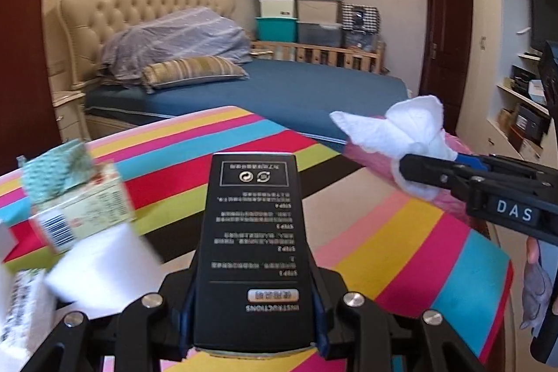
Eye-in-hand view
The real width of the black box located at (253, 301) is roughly 0.04 meters.
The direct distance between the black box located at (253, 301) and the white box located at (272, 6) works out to 3.77 meters.
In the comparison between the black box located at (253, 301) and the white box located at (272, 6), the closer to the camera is the black box.
